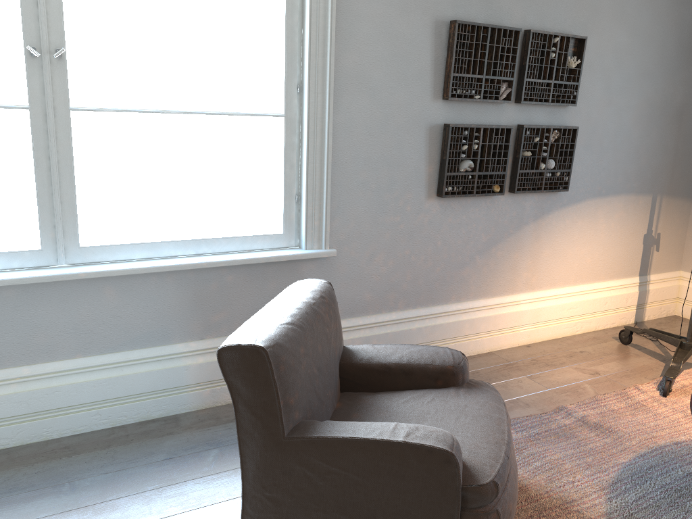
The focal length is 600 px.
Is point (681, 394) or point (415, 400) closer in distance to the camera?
point (415, 400)

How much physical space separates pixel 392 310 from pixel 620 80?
220 centimetres

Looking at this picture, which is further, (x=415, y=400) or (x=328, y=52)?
(x=328, y=52)

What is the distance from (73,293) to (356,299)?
146cm

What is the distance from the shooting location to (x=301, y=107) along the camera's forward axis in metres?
3.03

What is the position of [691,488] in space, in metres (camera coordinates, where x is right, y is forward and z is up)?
(1.43, 2.47, -0.96)

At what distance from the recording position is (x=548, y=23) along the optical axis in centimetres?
359

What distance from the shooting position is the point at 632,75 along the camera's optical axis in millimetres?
4023

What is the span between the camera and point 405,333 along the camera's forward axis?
354cm

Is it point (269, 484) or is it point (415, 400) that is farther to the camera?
point (415, 400)

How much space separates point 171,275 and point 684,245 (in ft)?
13.0

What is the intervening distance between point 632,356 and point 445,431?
2.60 metres

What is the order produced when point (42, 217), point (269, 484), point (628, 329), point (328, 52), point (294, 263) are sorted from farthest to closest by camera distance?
point (628, 329) → point (294, 263) → point (328, 52) → point (42, 217) → point (269, 484)

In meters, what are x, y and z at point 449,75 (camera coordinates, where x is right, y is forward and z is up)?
(0.56, 3.28, 0.99)

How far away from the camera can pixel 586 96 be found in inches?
152

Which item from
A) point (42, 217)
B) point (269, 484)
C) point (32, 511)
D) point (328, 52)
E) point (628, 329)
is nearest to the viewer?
point (269, 484)

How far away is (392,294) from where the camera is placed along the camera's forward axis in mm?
3484

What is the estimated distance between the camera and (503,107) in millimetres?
3564

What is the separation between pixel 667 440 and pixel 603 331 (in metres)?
1.61

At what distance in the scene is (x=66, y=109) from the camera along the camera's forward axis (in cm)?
252

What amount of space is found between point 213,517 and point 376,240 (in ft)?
5.50

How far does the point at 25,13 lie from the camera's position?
238 centimetres

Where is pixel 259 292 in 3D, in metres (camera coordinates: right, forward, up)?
(-0.44, 3.08, -0.19)
